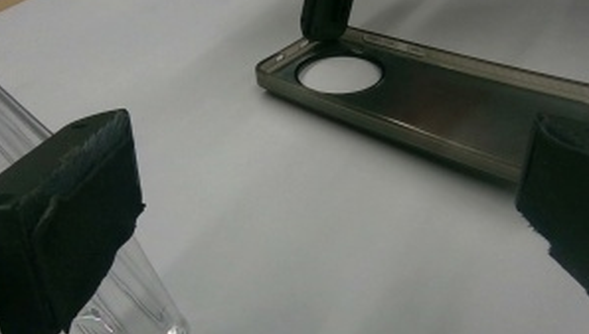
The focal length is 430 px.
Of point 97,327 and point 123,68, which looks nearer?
point 97,327

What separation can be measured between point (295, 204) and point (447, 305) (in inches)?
2.98

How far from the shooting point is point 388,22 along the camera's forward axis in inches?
11.80

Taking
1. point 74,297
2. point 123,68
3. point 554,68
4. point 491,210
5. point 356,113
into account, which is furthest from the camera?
point 123,68

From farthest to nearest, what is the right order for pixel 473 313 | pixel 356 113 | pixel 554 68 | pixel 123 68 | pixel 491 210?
pixel 123 68
pixel 554 68
pixel 356 113
pixel 491 210
pixel 473 313

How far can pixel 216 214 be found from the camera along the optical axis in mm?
199

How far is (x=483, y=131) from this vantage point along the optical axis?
214 mm

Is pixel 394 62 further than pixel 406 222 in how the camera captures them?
Yes

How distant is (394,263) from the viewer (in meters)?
0.17

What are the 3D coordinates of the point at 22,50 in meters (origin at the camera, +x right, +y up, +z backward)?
(-0.211, 0.090, -0.328)

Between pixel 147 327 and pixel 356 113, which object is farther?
pixel 356 113

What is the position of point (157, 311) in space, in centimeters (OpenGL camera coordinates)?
(-5.2, -5.5, -16.6)

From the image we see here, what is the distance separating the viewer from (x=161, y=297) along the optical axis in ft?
0.56

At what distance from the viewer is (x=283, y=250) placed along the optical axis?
0.596 feet

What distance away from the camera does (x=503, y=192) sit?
19.0cm

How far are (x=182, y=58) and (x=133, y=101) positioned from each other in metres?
0.05

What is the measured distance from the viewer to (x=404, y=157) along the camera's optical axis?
21.1 cm

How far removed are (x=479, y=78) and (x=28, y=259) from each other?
0.24 m

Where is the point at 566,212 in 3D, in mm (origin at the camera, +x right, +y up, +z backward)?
(51, -9, -80)

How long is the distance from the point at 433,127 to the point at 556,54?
0.11 metres

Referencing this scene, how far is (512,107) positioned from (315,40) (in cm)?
12.5

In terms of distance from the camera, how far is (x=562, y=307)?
15.3cm

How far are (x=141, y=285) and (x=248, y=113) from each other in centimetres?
11.1
